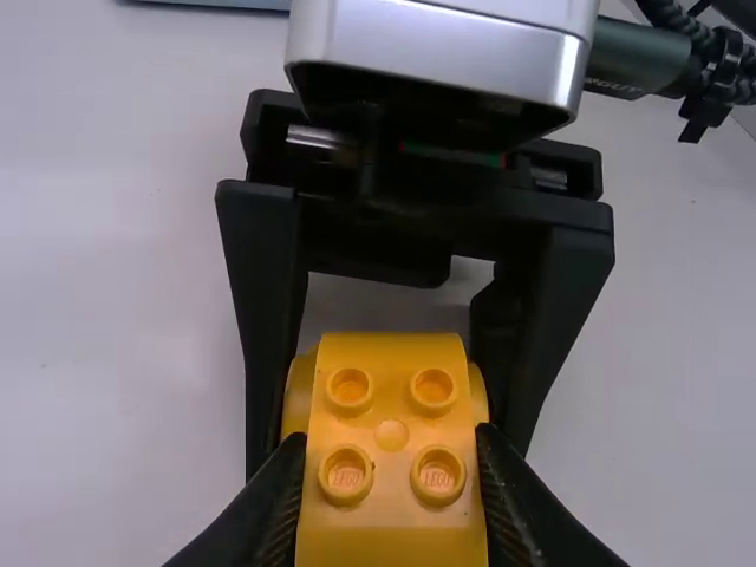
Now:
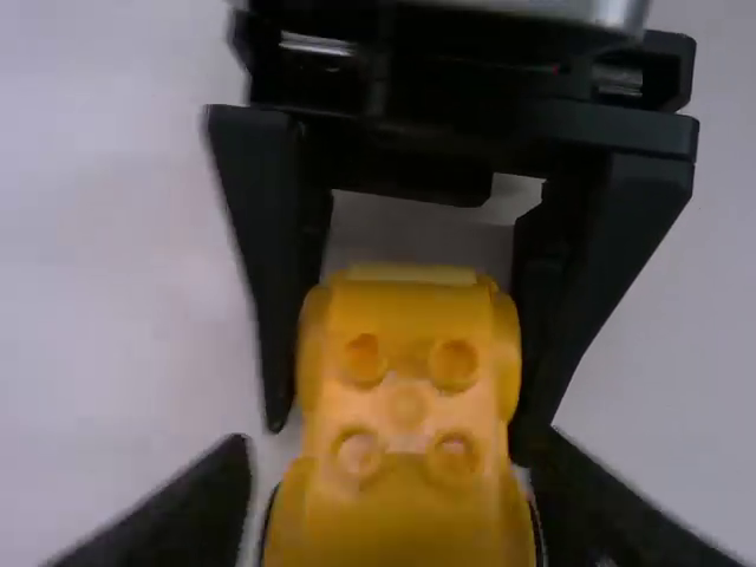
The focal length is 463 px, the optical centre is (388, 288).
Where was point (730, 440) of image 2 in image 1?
[677, 485]
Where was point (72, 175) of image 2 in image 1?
[37, 264]
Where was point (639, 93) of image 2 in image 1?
[565, 188]
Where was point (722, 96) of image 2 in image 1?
[620, 200]
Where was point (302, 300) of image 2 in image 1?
[289, 366]
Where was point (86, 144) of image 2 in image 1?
[54, 236]
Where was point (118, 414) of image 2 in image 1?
[75, 504]
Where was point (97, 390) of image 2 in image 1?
[51, 480]
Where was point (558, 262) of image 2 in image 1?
[512, 323]
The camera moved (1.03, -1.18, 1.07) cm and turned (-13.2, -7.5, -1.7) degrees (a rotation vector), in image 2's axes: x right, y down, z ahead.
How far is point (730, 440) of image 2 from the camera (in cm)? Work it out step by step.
Same point in image 1: (677, 485)
Lens distortion: small
Corrected for the turn = (677, 485) rotated by (13.2, 7.5, 1.7) degrees = (739, 390)
Disparity in y = 390 - 440 = -50 px
Pixels from centre = 390 - 288 = 102 px
Depth = (focal length · move down - pixels from centre · move ahead) / disparity = (463 · (-1.18) - 102 · 1.07) / (-50) = (-546.34 - 109.14) / (-50) = -655.48 / (-50) = 13.1 cm
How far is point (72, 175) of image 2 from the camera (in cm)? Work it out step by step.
Same point in image 1: (37, 264)
Lens distortion: small
Corrected for the turn = (37, 264) rotated by (13.2, 7.5, 1.7) degrees = (115, 151)
Disparity in x = 115 - 72 = 43 px
Pixels from centre = 115 - 388 = -273 px
Depth = (focal length · move right - pixels from centre · move ahead) / disparity = (463 · 1.03 - (-273) · 1.07) / 43 = (476.89 - (-292.11)) / 43 = 769 / 43 = 17.9 cm
